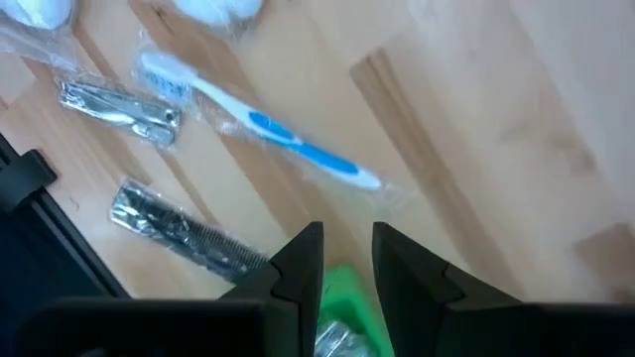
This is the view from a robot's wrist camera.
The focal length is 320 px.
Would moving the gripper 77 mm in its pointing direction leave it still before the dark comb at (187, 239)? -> Yes
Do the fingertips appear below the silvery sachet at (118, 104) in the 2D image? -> Yes
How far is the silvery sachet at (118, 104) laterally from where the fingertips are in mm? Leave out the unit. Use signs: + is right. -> -139
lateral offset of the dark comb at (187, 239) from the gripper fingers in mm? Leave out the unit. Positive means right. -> -103
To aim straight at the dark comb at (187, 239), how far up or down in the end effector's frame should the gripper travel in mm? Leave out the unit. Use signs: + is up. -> -64
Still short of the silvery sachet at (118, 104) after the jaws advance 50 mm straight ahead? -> Yes
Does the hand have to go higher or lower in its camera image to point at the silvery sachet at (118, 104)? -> up
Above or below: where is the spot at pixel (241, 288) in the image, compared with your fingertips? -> Below
